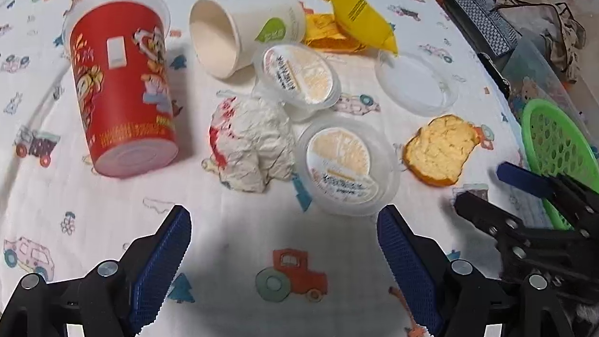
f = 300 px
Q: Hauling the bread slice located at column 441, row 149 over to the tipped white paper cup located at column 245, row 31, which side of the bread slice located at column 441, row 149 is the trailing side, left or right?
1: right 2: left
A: 1
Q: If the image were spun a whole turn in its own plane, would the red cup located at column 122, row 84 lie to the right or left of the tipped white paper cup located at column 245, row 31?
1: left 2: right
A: 1
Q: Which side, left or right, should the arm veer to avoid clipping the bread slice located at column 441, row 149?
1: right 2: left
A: 2
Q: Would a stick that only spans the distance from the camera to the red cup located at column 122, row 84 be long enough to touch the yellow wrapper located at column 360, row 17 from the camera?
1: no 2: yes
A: 1
